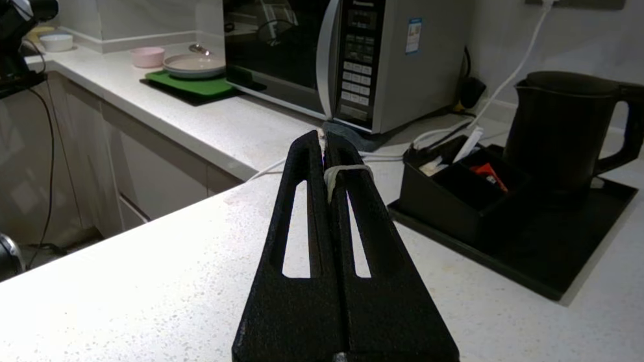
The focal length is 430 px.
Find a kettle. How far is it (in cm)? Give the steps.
Position in the image: (569, 100)
Edge pixels: (565, 196), (587, 75)
Size in pixels = √((587 − 565)² + (196 − 75)²) = 123 px
Actual size ≈ 17.9 cm
Distance = focal length × actual size ÷ size in pixels = 430 × 17.9 ÷ 123 = 62.6 cm
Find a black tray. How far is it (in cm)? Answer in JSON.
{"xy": [540, 259], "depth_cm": 53.0}
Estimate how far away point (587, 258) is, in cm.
51.6
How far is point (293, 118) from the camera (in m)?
0.972
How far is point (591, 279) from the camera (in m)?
0.509
